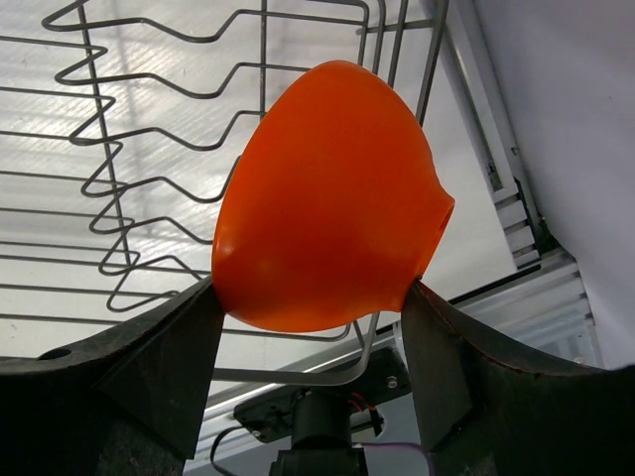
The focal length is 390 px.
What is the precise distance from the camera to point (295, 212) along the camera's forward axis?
0.366ft

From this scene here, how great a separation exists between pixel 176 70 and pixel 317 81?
7.38 inches

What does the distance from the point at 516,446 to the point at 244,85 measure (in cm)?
26.2

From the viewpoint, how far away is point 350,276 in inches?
4.77

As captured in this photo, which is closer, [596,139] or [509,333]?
[596,139]

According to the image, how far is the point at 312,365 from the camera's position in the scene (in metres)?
0.415

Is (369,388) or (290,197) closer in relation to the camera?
(290,197)

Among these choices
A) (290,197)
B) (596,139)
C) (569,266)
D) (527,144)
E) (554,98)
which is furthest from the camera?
(569,266)

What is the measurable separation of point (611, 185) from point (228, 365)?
0.370 meters

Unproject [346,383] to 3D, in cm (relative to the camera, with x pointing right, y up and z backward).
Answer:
(2.3, -15.9, -42.1)

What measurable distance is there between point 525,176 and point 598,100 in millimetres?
152

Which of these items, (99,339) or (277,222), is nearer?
(99,339)

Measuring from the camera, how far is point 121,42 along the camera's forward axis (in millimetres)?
251

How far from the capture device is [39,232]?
1.058 ft

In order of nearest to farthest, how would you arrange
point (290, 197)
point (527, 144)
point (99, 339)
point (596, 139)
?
point (99, 339), point (290, 197), point (596, 139), point (527, 144)

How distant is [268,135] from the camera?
0.357 feet

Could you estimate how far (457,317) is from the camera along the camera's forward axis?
0.102 metres

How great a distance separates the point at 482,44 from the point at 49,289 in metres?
0.428

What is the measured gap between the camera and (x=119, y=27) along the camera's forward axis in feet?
0.812

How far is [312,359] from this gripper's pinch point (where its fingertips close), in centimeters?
28.6

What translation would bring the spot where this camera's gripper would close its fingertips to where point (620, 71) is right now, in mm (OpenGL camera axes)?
(143, 95, -31)

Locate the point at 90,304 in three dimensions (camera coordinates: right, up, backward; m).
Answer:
(-0.222, -0.065, -0.366)

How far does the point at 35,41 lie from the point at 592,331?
535mm

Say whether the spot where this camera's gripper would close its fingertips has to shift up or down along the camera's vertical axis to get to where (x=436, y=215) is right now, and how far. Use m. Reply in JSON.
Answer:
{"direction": "up", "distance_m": 0.025}

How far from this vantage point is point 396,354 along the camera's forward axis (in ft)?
1.326

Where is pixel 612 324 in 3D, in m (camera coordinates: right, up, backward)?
(0.258, -0.080, -0.345)

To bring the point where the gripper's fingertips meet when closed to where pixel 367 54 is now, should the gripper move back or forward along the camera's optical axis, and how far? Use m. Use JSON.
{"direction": "forward", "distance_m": 0.113}
